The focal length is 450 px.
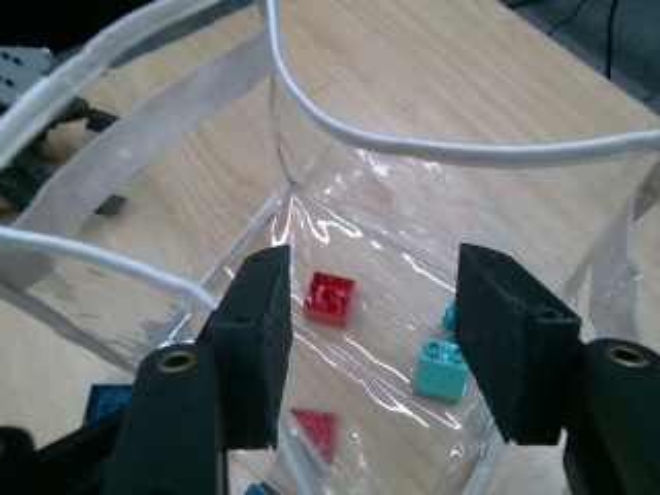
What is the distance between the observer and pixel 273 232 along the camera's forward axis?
1.232ft

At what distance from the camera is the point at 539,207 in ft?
1.213

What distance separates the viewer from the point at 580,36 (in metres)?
1.359

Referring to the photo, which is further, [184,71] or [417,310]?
[184,71]

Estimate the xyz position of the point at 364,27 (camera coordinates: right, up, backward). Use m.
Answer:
(0.037, 0.238, -0.484)

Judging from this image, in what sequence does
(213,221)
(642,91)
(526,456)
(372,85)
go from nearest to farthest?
(526,456), (213,221), (372,85), (642,91)

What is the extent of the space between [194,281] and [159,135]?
0.149m

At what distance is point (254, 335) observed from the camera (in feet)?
0.228

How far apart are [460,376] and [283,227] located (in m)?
0.182

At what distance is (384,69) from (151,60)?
0.250 m

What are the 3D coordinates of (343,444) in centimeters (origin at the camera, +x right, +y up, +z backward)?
(0.9, -13.2, -29.8)

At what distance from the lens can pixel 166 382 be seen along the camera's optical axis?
0.204ft

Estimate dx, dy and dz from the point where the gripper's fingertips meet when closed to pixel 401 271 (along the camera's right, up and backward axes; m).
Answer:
(0.045, -0.010, -0.240)

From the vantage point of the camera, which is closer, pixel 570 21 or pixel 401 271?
pixel 401 271

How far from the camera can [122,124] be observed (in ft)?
0.749

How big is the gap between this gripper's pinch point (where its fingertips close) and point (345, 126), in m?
0.072

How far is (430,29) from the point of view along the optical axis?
18.71 inches

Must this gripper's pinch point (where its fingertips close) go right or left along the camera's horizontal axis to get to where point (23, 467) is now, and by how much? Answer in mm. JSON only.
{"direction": "left", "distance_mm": 47}

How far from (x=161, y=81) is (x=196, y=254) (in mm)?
213

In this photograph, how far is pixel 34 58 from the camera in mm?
323

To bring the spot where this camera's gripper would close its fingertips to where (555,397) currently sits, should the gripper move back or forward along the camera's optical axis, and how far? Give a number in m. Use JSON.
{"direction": "back", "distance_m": 0.039}

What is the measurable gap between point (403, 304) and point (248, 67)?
0.648ft

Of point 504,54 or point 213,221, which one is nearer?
point 213,221

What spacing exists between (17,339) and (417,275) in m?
0.315

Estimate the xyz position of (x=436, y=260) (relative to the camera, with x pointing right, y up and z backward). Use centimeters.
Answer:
(8.4, -1.1, -35.4)

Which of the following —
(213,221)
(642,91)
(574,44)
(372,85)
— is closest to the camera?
(213,221)

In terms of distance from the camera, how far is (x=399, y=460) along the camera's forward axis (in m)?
0.291
